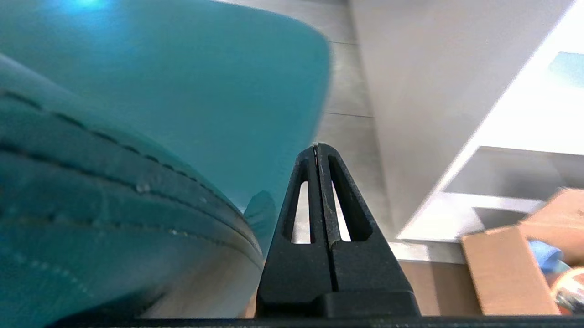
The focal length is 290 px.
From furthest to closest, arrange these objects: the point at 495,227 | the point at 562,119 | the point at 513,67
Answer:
1. the point at 495,227
2. the point at 562,119
3. the point at 513,67

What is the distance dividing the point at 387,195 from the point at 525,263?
38.0 centimetres

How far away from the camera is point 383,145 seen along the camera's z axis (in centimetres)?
100.9

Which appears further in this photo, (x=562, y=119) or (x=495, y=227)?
(x=495, y=227)

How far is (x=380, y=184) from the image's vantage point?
3.120ft

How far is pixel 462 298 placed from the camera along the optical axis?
759 millimetres

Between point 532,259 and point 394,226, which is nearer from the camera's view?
point 532,259

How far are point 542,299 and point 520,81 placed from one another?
440 millimetres

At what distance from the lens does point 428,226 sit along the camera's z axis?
0.766 m

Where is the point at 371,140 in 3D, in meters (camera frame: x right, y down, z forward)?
(0.288, -0.090, 1.096)

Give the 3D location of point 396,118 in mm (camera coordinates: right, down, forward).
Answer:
(313, -143, 894)

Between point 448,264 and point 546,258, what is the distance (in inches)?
8.69

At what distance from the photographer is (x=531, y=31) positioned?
0.381 m

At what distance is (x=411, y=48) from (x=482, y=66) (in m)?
0.376

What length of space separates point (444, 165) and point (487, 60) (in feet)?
0.663

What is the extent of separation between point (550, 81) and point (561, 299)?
0.456 metres

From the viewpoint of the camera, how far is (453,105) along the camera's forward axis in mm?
566

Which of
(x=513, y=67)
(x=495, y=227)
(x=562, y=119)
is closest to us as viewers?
(x=513, y=67)

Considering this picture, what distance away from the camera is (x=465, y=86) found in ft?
1.727

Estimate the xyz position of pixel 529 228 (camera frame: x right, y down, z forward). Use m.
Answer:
(0.530, 0.142, 0.653)

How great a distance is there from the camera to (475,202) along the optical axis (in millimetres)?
810

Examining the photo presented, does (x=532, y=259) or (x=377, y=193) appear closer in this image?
(x=532, y=259)

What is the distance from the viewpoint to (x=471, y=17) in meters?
0.526
